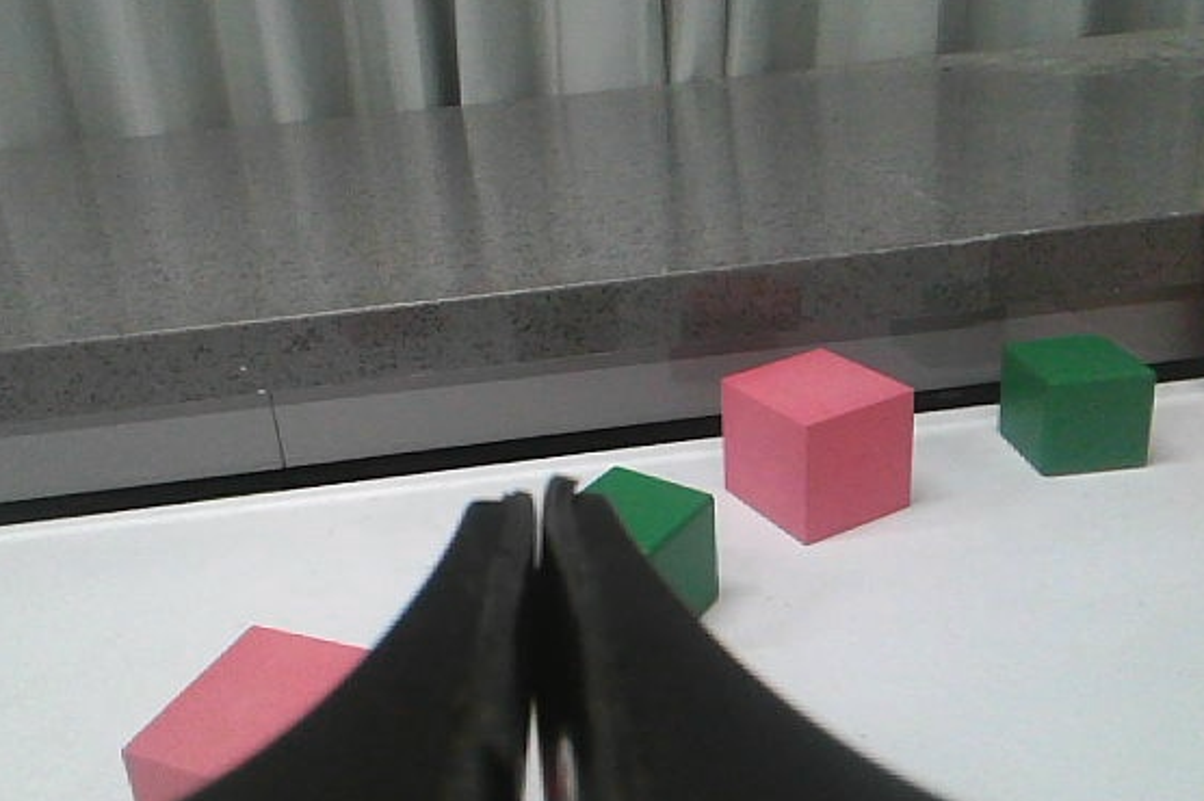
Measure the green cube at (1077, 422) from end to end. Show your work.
True size ≈ 6.6 cm
Endpoints: (1077, 336), (1077, 473)
Apparent size = 473 - 336 = 137 px
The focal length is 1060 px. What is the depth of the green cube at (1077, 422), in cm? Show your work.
Distance from the camera = focal length × true size / apparent size = 1060 × 6.6 / 137 = 51.1 cm
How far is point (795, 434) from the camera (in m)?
0.454
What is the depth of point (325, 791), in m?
0.064
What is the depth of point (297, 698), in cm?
31.5
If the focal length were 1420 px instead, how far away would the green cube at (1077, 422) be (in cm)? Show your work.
Distance from the camera = focal length × true size / apparent size = 1420 × 6.6 / 137 = 68.4 cm
